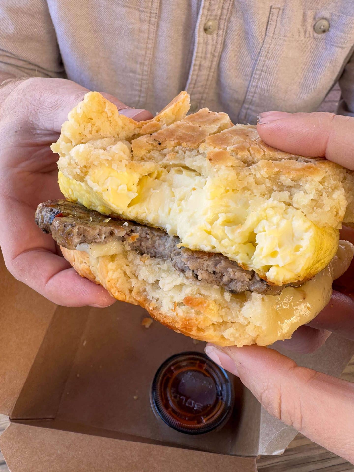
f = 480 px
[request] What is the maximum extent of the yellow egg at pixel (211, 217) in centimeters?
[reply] 9.3 centimeters
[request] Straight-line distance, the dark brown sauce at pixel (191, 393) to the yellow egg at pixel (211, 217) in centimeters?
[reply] 13.1 centimeters
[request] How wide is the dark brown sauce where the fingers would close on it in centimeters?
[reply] 4.5 centimeters
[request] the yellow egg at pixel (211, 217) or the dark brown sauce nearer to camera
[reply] the yellow egg
